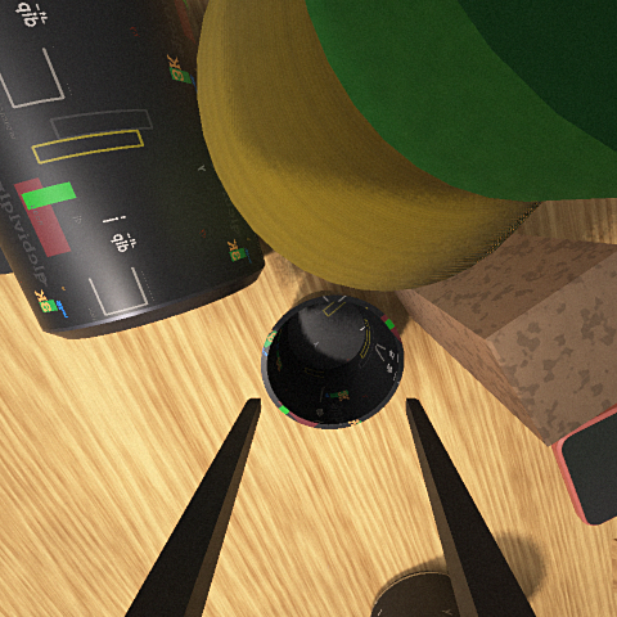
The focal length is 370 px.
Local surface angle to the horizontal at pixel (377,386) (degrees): 81
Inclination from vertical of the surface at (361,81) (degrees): 0
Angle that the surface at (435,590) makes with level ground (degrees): 90
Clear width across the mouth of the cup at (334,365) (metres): 0.051
